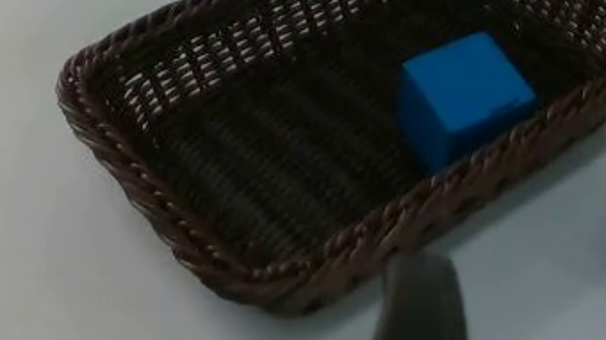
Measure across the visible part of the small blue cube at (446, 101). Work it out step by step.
Real size ≈ 6.6 cm
Edges: (403, 131), (509, 61)
Apparent size = √((509 − 403)² + (131 − 61)²) = 127 px
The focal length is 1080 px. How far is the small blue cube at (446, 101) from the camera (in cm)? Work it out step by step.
Distance from the camera = focal length × real size / apparent size = 1080 × 6.6 / 127 = 56.1 cm
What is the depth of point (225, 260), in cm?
45.0
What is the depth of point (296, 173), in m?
0.564
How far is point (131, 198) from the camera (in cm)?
48.1
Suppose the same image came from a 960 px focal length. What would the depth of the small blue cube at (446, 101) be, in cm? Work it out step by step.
Distance from the camera = focal length × real size / apparent size = 960 × 6.6 / 127 = 49.9 cm
